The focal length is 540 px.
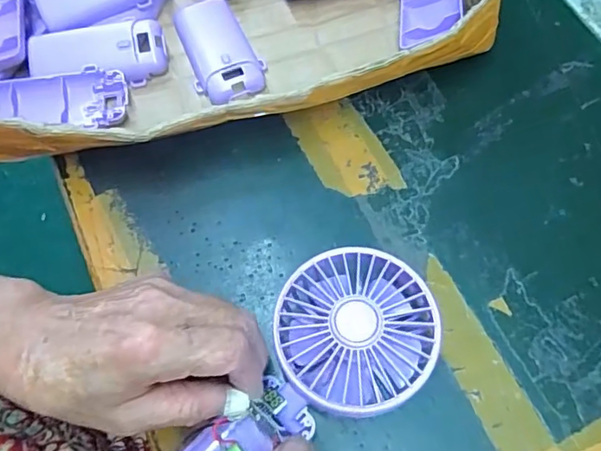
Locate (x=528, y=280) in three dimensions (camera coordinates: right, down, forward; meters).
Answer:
(0.142, 0.034, 0.339)

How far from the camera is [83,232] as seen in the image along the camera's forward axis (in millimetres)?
357

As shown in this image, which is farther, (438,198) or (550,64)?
(550,64)

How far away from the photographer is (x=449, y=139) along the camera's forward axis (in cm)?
37.3

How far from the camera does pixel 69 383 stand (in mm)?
244

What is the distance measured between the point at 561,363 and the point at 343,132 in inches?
7.80

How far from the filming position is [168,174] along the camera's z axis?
372 millimetres

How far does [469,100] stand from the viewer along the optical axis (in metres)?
0.38

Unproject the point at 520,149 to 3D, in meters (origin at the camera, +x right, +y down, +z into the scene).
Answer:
(0.151, -0.053, 0.369)

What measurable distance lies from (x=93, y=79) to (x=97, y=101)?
0.60 inches

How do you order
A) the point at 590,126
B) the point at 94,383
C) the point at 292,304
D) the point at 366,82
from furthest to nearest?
the point at 590,126
the point at 366,82
the point at 292,304
the point at 94,383

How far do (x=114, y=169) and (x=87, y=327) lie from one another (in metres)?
0.16

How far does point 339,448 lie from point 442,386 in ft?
0.22

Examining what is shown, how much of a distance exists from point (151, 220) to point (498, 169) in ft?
0.77

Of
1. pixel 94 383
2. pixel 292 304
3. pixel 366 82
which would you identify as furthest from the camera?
pixel 366 82

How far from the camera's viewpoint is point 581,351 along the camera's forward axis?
0.32 metres

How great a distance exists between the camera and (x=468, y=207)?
0.36m

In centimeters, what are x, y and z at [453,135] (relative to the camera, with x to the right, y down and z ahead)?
(10.6, -6.3, 37.4)

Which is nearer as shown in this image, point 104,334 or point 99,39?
point 104,334

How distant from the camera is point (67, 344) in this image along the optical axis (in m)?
0.25

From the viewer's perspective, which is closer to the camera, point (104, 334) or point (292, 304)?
point (104, 334)

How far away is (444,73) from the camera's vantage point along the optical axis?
0.39 m

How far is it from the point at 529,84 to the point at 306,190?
182 mm
